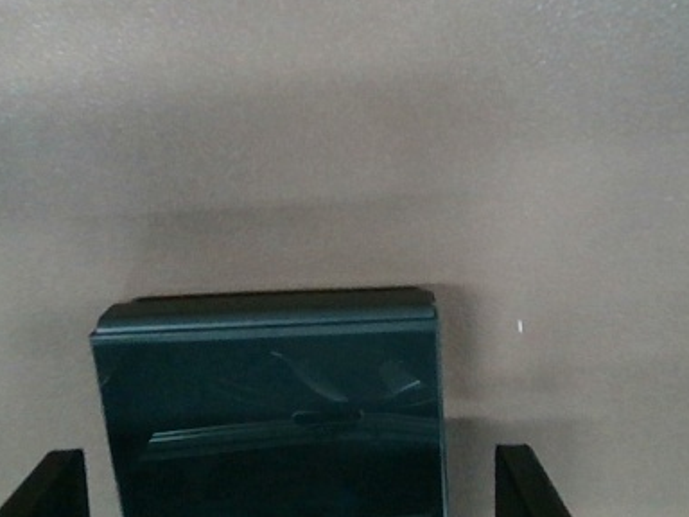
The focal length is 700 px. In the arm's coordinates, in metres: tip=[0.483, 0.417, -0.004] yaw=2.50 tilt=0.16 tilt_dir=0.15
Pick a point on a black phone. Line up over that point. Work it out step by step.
Black phone: at (273, 464)
Spot straight below the gripper: (292, 460)
Gap right in the picture ≈ 0.000 m
Gap up in the picture ≈ 0.011 m
Picture right, in the arm's axes = (cos(yaw), sin(yaw)) = (cos(2.50), sin(2.50)) = (-0.801, 0.598)
Picture up, in the arm's axes = (-sin(yaw), cos(yaw)) = (-0.598, -0.801)
Move = gap right × picture right + gap up × picture up = 0.000 × (-0.801, 0.598) + 0.011 × (-0.598, -0.801) = (-0.007, -0.009) m
New position = tip + move = (0.483, 0.417) + (-0.007, -0.009) = (0.476, 0.408) m
Distance to move = √((-0.007)² + (-0.009)²) = 0.011 m
Lined up to begin with (within 0.02 m)? 0.011 < 0.02, so yes
